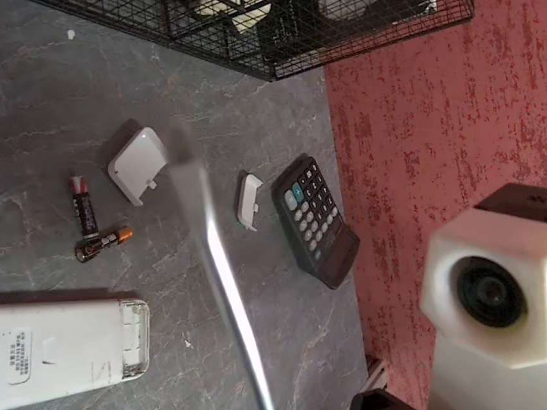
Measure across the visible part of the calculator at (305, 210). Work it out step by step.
Actual size ≈ 15.5 cm
Edge pixels: (284, 172), (343, 278)
Size in the image = √((343 - 284)² + (278 - 172)²) = 121 px
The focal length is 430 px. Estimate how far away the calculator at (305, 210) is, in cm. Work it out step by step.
Depth = focal length · actual size / size in the image = 430 · 15.5 / 121 = 55.1 cm
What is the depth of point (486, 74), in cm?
65.6
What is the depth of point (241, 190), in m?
0.47
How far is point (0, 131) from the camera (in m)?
0.27
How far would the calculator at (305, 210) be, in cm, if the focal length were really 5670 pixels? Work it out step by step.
Depth = focal length · actual size / size in the image = 5670 · 15.5 / 121 = 726.3 cm
